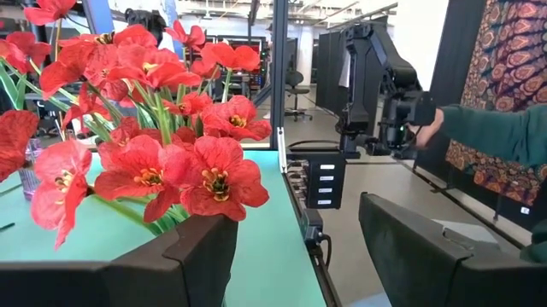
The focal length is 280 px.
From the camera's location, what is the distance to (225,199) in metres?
0.094

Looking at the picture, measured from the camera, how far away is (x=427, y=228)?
0.242ft

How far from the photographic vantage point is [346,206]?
2.348 metres

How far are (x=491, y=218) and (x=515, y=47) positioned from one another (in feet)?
4.065

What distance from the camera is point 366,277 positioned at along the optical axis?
1580 millimetres

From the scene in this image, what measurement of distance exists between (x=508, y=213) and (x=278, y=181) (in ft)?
6.804

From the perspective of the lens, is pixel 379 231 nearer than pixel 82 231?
Yes

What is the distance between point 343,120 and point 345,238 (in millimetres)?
1286

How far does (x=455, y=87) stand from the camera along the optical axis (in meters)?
2.479

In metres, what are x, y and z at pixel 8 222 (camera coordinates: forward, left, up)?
(0.506, 0.495, -0.122)

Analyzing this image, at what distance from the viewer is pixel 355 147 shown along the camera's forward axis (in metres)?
0.919

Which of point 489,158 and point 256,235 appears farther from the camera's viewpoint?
point 489,158

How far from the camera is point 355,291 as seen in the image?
4.865ft

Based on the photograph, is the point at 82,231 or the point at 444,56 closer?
the point at 82,231

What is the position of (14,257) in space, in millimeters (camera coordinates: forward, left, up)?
(423, 402, -157)

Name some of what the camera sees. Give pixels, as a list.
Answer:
- red flowers [171, 162]

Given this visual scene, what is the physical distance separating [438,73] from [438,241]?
3261 millimetres

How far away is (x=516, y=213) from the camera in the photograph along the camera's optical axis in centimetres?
188.3
